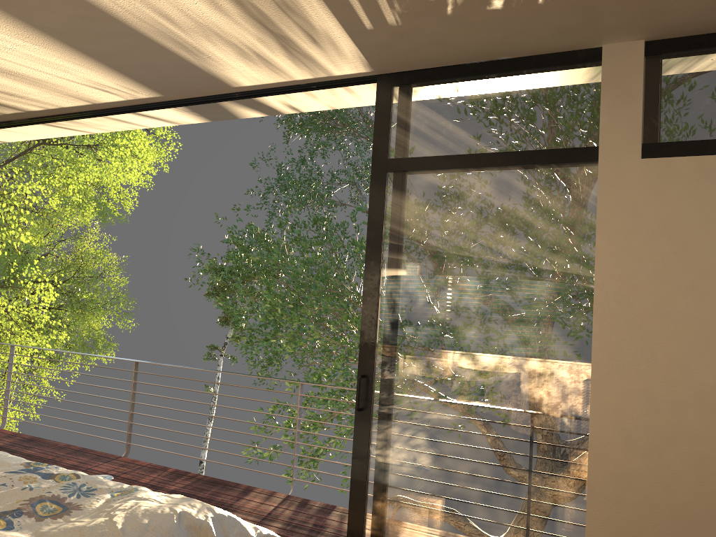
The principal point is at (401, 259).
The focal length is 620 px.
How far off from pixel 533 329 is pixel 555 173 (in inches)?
26.6

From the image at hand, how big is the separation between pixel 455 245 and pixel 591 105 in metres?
0.83

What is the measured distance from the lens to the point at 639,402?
238cm

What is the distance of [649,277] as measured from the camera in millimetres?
2412

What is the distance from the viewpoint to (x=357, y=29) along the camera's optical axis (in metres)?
2.37

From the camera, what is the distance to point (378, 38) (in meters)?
2.49

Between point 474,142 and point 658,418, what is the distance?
139 centimetres

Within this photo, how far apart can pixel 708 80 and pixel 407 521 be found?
225 cm

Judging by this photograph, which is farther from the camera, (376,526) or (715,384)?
(376,526)

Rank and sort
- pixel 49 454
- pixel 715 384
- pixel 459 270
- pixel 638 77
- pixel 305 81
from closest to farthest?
pixel 715 384 → pixel 638 77 → pixel 459 270 → pixel 305 81 → pixel 49 454

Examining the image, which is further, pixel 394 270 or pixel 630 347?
pixel 394 270

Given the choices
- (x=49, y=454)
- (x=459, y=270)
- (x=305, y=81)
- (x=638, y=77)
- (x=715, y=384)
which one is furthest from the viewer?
(x=49, y=454)

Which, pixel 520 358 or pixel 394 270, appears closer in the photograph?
pixel 520 358

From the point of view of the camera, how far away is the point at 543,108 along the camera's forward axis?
8.87ft

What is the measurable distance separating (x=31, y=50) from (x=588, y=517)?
118 inches

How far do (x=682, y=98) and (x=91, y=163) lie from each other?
442 inches

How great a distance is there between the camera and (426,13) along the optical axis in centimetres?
219

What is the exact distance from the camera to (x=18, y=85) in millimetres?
3298

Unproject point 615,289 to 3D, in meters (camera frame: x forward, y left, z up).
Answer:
(2.46, -0.85, -0.12)

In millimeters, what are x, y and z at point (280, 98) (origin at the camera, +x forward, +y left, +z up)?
(3685, 718, 960)

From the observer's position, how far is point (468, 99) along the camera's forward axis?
286 centimetres

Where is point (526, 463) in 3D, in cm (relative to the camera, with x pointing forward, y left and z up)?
(258, -52, -85)

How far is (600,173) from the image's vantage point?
2.53m
